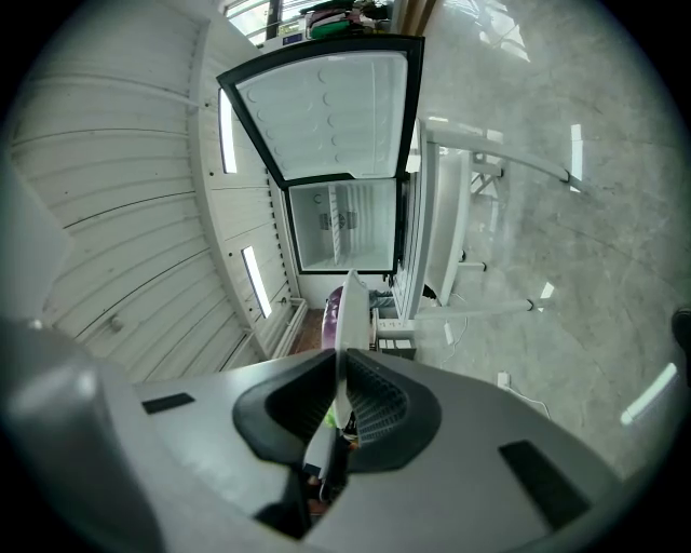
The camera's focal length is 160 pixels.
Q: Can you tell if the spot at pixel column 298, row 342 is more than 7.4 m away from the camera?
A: No.
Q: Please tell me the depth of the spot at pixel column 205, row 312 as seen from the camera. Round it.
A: About 1.7 m.
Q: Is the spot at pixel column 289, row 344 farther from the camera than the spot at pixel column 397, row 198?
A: Yes.
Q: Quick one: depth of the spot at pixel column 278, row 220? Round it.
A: About 3.5 m.
